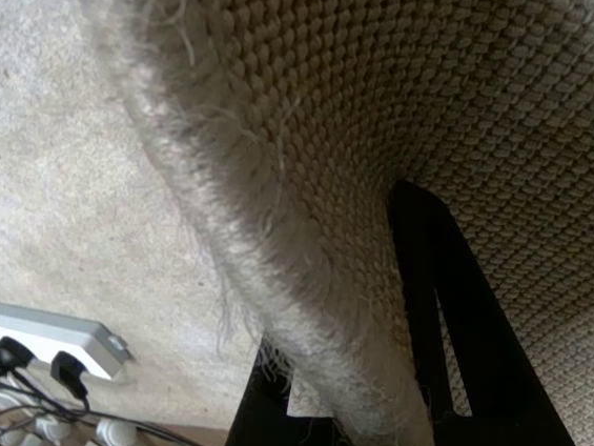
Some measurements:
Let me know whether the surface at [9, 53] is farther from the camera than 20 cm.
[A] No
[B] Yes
B
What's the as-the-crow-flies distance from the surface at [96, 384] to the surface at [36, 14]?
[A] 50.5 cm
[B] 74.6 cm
A
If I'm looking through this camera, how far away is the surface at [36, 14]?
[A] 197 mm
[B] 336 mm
B
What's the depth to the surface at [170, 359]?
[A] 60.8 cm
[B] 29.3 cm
A
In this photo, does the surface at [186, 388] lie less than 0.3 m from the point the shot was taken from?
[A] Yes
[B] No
B
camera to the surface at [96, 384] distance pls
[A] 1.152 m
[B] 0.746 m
B
